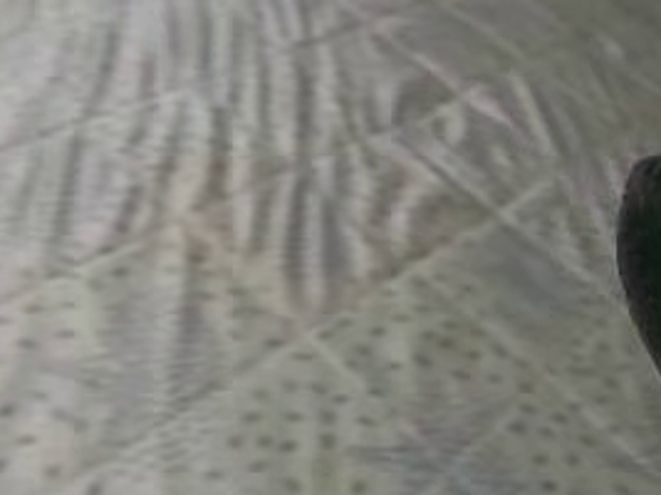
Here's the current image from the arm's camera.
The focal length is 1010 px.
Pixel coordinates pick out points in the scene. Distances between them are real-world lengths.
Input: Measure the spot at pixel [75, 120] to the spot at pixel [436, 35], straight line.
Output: ~32 cm
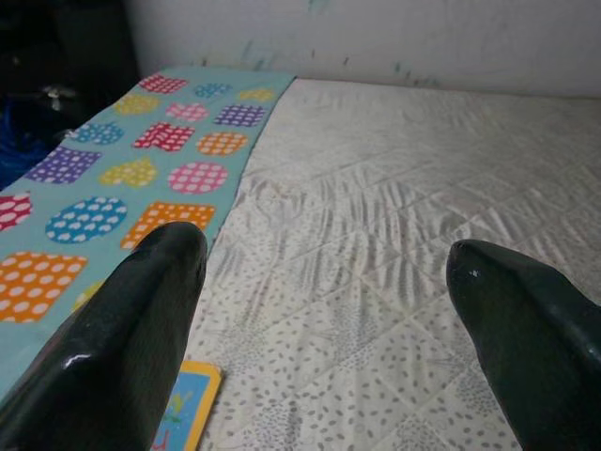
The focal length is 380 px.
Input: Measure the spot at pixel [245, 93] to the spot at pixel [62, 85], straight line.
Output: ~54 cm
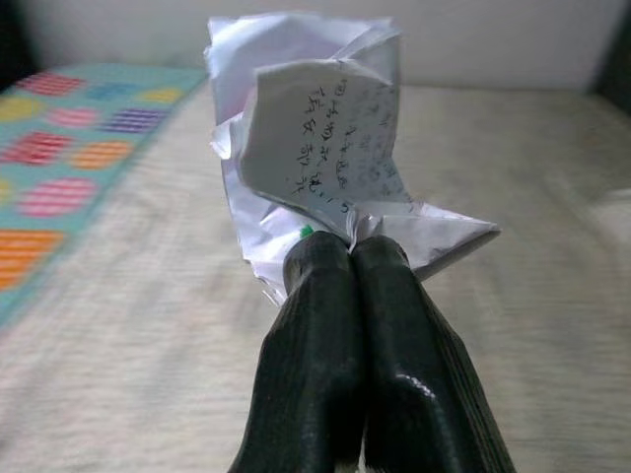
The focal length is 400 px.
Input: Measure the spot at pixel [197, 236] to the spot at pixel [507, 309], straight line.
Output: ~48 cm
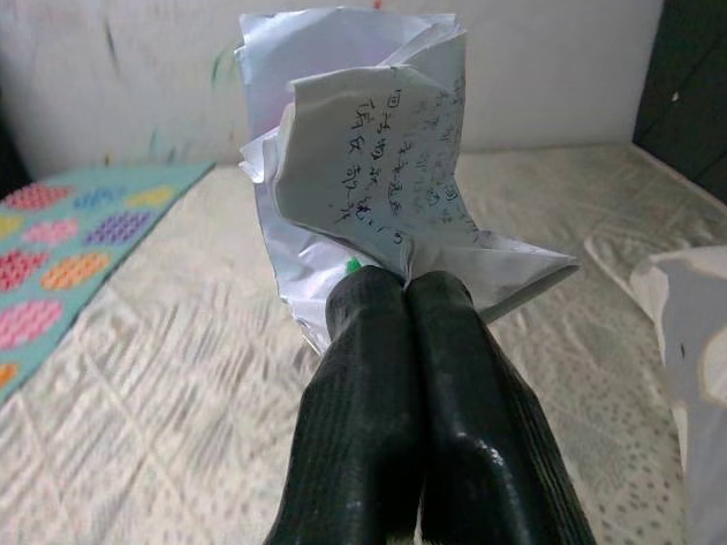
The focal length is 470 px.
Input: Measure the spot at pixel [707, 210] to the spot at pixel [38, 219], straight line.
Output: ~147 cm
